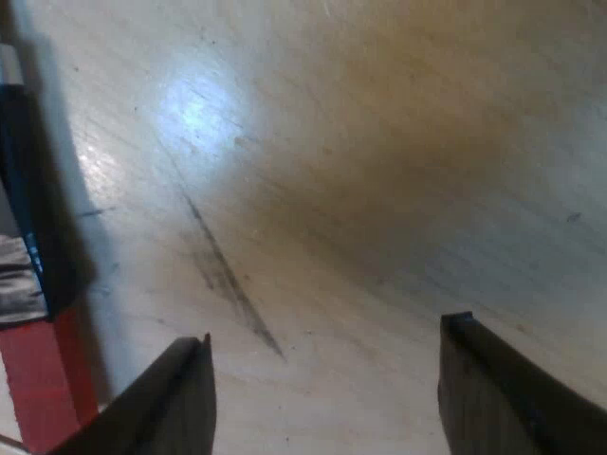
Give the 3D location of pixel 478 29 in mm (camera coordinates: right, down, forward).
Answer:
(52, -65, 182)

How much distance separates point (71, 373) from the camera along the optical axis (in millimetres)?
188

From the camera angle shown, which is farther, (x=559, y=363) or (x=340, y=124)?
(x=559, y=363)

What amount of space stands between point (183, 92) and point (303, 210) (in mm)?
54

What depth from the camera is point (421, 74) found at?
185 mm

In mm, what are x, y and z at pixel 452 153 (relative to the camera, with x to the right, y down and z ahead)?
(47, -28, 193)

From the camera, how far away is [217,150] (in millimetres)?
190

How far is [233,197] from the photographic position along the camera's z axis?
0.194 metres

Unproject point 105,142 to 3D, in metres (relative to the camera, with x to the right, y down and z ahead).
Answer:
(-0.066, -0.031, 0.188)

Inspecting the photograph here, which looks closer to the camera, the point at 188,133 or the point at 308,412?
the point at 188,133

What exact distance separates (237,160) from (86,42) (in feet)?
0.189

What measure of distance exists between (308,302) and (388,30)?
0.310ft

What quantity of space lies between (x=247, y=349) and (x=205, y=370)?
0.102 meters

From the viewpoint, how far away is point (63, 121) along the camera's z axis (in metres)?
0.185

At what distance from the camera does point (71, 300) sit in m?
0.190

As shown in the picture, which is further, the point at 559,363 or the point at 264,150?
the point at 559,363

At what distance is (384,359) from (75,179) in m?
0.124

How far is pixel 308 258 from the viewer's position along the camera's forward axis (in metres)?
0.201

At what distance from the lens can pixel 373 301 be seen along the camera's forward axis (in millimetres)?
207

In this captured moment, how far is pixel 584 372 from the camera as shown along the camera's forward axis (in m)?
0.219

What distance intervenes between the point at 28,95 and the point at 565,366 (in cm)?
20.8
